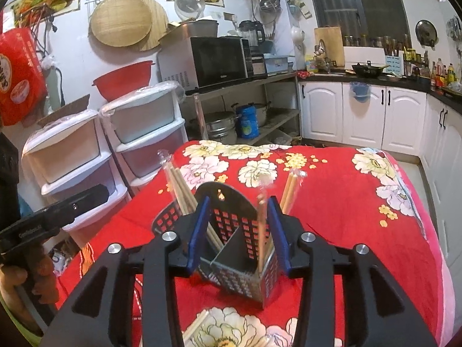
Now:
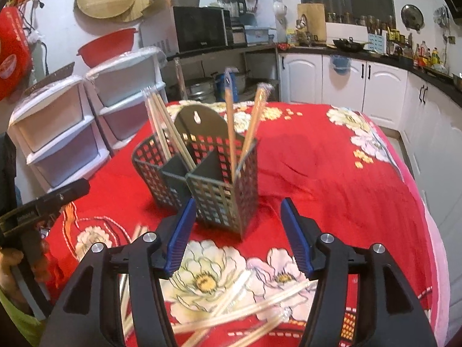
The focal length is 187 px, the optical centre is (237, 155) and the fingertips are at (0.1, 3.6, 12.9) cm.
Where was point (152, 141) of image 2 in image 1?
[172, 209]
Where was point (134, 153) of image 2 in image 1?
[153, 223]
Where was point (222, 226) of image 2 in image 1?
[244, 295]
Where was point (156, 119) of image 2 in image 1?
[176, 187]
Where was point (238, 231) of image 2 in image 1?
[260, 300]
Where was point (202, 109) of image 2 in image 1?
[226, 188]
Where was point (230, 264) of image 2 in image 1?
[250, 330]
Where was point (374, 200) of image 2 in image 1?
[395, 265]
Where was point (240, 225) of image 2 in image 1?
[263, 297]
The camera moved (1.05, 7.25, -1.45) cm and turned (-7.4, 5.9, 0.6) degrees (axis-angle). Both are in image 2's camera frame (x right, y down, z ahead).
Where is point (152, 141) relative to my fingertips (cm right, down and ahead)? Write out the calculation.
In image 1: (172, 209)
Lens distortion: too large to triangulate
Estimated depth ≈ 28.8 cm
Right of the camera ≈ -14.2 cm
Down from the camera ≈ -2.3 cm
From the fingertips = (right, down, depth) - fingertips = (-14.2, -2.3, 28.8) - (0.1, 3.6, 12.9) = (-14.3, -5.9, 15.9) cm
Between the fingers? no
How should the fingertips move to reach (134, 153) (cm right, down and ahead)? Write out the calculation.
In image 1: (153, 223)
Lens distortion: too large to triangulate
Estimated depth ≈ 25.1 cm
Right of the camera ≈ -15.7 cm
Down from the camera ≈ -0.2 cm
From the fingertips = (right, down, depth) - fingertips = (-15.7, -0.2, 25.1) - (0.1, 3.6, 12.9) = (-15.8, -3.8, 12.2) cm
Between the fingers? no
